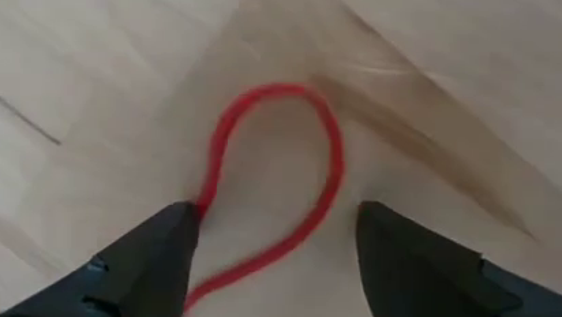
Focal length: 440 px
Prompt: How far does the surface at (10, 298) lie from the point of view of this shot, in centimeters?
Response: Around 11.8 cm.

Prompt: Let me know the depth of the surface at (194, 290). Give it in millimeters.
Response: The surface at (194, 290) sits about 117 mm away.

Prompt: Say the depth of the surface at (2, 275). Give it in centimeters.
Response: 11.6 cm from the camera.

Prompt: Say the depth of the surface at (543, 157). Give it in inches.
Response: 4.3 in.

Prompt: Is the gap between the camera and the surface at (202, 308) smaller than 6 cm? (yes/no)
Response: No.

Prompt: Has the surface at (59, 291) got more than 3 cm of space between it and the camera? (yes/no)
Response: Yes.

